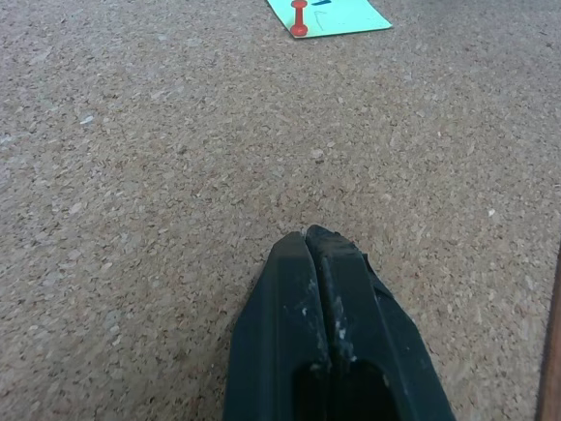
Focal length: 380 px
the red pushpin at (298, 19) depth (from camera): 6.3 inches
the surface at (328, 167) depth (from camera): 4.9 inches
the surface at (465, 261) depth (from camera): 4.3 inches
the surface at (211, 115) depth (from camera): 5.2 inches
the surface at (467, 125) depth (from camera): 5.6 inches
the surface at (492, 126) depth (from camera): 5.7 inches
